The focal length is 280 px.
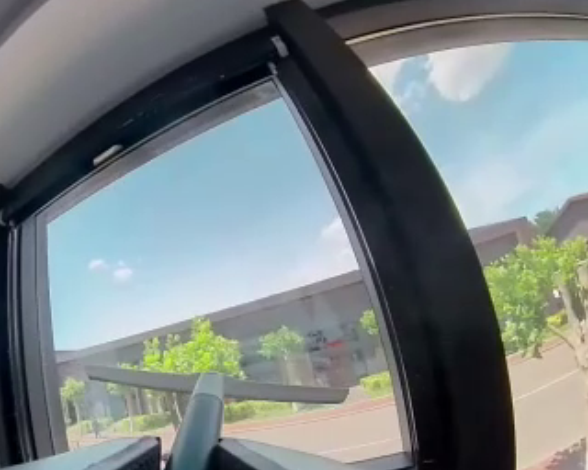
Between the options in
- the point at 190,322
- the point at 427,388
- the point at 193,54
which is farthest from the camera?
the point at 193,54

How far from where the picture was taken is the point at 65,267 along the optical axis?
57.0 centimetres

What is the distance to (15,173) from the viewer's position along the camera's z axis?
1.855 feet

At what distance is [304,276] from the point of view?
1.626 ft

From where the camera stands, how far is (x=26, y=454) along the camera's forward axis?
296 mm

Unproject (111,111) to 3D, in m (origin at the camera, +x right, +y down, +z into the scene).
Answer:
(-0.426, -0.342, 0.596)

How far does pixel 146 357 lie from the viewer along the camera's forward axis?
1.538 ft

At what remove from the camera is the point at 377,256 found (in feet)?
1.322

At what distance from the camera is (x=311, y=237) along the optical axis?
1.699 feet

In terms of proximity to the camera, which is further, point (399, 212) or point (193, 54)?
point (193, 54)

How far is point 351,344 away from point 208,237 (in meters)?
0.332

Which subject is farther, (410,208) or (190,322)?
(190,322)

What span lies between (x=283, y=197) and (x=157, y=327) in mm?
364

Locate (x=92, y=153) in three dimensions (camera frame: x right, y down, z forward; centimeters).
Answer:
(-42.8, -21.0, 52.0)

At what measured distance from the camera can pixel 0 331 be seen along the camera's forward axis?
398 millimetres

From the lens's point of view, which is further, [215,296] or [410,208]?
[215,296]

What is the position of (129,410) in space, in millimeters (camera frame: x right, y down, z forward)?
(-324, 364, 428)

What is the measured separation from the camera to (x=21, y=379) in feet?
1.237

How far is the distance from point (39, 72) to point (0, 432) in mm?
855

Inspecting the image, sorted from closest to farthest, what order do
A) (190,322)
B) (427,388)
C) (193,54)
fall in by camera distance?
(427,388) < (190,322) < (193,54)

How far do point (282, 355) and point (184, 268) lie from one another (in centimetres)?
25.7

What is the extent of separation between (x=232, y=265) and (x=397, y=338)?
0.309 m

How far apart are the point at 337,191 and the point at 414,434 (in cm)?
37.0
